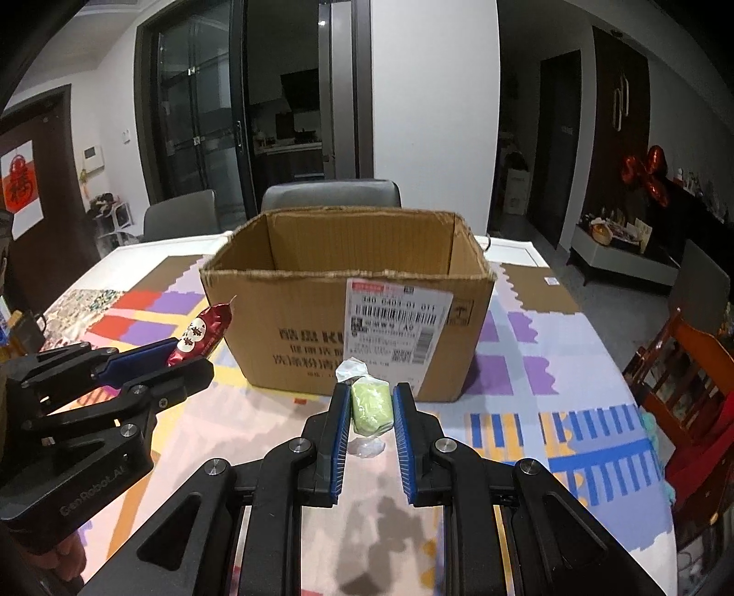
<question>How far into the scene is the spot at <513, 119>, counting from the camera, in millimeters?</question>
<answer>2711 millimeters</answer>
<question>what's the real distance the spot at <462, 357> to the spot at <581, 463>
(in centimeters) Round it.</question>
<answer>18 centimeters</answer>
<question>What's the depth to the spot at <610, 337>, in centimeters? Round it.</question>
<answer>136 centimeters</answer>
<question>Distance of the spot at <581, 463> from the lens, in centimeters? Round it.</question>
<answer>20 centimeters</answer>
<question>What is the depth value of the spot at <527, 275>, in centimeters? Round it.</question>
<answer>49 centimeters</answer>
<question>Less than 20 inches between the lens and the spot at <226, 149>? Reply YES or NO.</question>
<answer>NO</answer>
